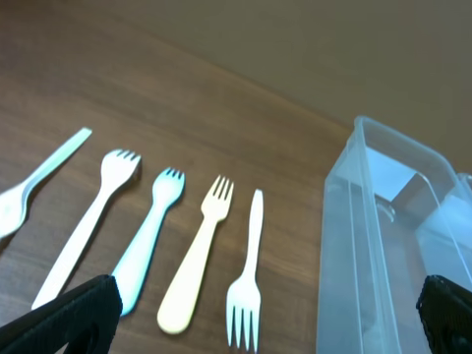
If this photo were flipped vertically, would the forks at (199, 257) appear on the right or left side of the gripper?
left

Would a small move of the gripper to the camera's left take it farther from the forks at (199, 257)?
no

